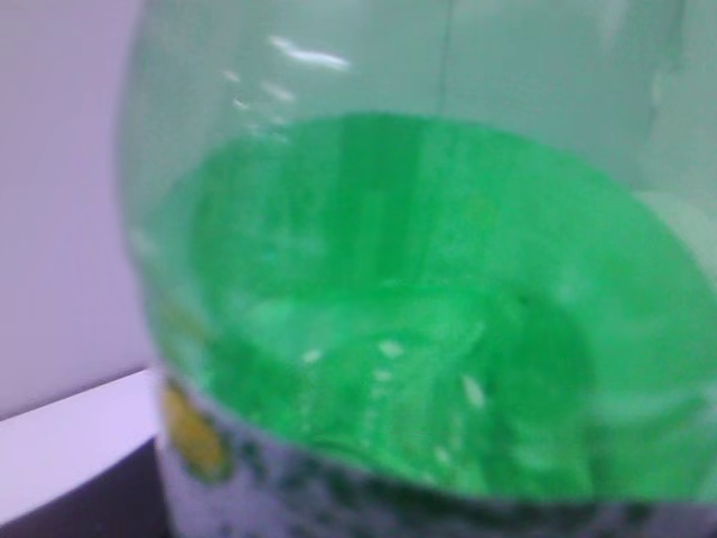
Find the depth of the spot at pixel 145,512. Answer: The camera is 6.5 centimeters from the spot at pixel 145,512.
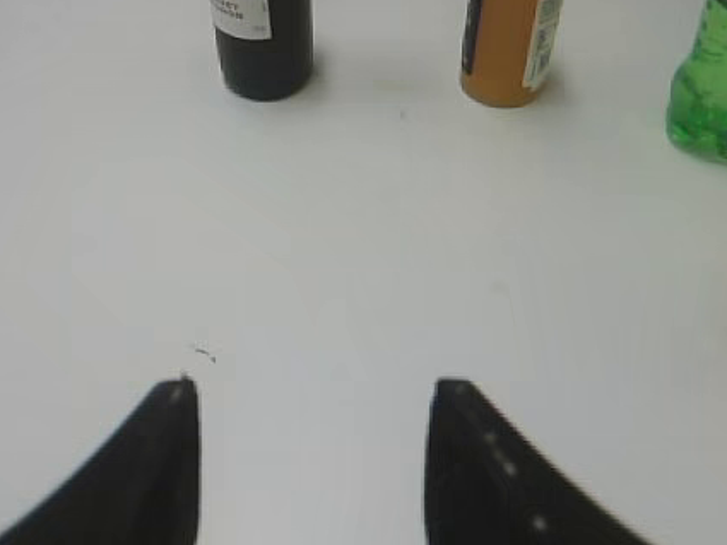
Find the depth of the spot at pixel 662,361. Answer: The camera is 40.8 centimeters from the spot at pixel 662,361.
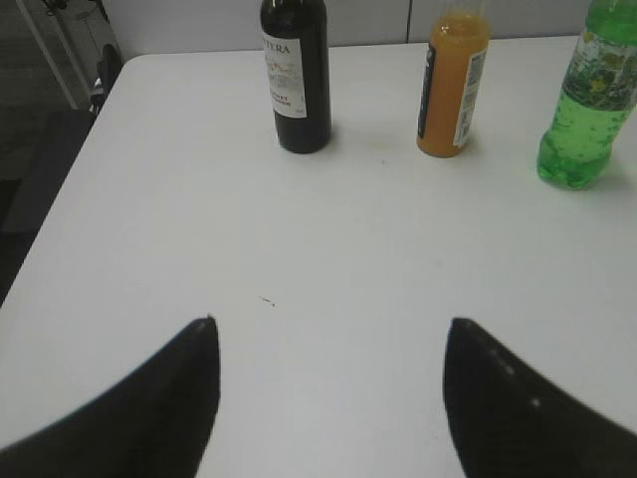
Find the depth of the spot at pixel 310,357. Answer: The camera is 37.1 centimeters from the spot at pixel 310,357.
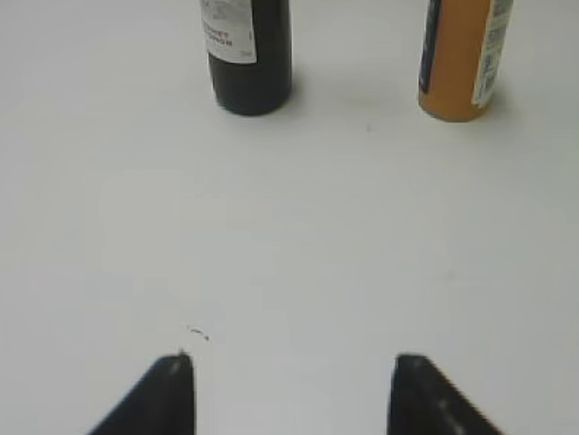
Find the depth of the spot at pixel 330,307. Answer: The camera is 41.3 centimeters from the spot at pixel 330,307.
